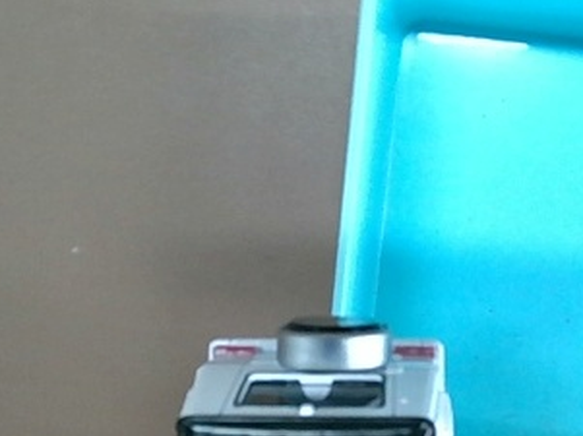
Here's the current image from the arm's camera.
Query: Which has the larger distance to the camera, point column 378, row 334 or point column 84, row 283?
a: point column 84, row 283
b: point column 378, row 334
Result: a: point column 84, row 283
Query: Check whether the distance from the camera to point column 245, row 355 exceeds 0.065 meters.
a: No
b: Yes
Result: b: Yes
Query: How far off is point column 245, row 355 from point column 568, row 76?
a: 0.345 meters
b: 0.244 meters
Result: b: 0.244 meters
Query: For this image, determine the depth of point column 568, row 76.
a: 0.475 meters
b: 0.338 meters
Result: b: 0.338 meters
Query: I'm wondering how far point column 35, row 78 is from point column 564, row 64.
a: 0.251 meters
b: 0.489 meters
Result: a: 0.251 meters
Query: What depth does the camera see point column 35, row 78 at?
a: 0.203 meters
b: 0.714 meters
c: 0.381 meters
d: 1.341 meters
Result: c: 0.381 meters
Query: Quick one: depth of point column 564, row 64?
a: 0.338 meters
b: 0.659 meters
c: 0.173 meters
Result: a: 0.338 meters
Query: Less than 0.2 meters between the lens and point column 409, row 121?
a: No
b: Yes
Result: a: No
